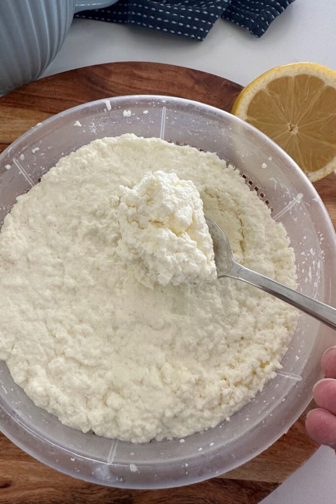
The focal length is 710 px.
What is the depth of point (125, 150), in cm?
35.2
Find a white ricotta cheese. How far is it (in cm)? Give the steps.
Pixel: (165, 231)
Endpoints: (144, 175), (185, 282)
Size in the image = √((185 − 144)² + (282 − 175)²) = 115 px
Actual size ≈ 5.0 cm
Distance = focal length × actual size ÷ size in the image = 710 × 5.0 ÷ 115 = 30.9 cm
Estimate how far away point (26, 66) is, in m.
0.344
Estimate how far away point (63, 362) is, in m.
0.320
